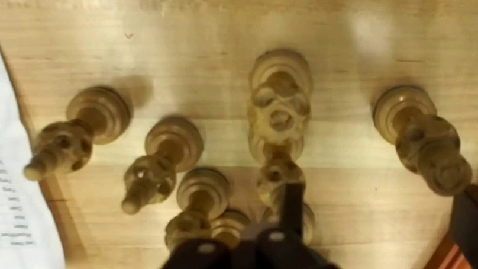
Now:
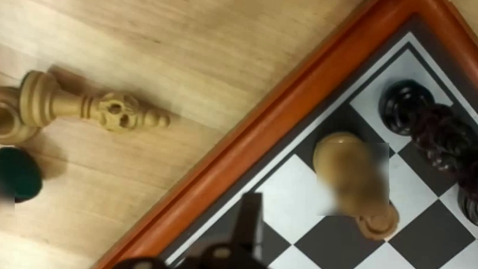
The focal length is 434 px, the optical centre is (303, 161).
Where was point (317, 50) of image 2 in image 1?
out of view
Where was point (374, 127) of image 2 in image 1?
out of view
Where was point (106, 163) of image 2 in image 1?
[378, 235]
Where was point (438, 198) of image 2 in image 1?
out of view
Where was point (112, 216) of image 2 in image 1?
out of view
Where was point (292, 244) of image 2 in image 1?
out of view
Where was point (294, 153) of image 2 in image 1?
out of view
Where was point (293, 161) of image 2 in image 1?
out of view
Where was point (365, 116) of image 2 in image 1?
out of view
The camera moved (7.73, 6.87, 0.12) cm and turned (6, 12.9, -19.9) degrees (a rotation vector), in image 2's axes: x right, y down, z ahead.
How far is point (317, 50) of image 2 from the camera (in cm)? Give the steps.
In image 1: out of view, so can't triangulate
Depth ≈ 22.3 cm
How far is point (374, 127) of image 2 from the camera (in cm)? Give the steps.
In image 1: out of view, so can't triangulate
Depth ≈ 23.1 cm
